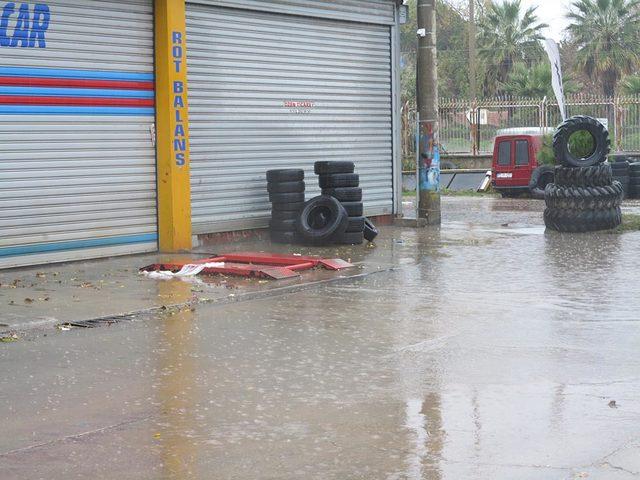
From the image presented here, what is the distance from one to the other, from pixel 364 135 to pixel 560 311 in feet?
34.6

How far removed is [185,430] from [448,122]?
34.5 meters

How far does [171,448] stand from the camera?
6.17 metres

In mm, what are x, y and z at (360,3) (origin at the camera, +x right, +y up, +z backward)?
(747, 4362, -20578)

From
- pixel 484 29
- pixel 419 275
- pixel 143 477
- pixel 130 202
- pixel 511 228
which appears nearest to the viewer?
pixel 143 477

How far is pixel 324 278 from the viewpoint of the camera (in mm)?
13508

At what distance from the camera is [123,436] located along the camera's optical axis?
6438mm

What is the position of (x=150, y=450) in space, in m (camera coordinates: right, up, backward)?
(-0.93, -1.16, -6.13)

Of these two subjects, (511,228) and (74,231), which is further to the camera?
(511,228)

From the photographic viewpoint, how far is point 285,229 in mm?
17812

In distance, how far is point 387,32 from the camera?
21.4m

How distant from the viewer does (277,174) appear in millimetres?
17828

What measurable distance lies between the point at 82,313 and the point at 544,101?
28382 mm

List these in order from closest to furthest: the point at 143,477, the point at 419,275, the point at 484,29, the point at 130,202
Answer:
the point at 143,477 < the point at 419,275 < the point at 130,202 < the point at 484,29

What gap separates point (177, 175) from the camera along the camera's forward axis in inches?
655

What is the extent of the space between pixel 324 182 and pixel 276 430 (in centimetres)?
1149

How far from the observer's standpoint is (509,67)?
58.3m

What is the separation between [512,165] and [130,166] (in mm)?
16665

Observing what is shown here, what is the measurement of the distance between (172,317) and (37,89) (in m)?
5.40

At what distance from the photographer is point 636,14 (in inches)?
2165

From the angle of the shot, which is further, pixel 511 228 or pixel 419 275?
pixel 511 228

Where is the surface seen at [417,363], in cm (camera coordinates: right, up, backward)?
(74, -94, -845)

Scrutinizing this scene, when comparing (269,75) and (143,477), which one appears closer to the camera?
(143,477)
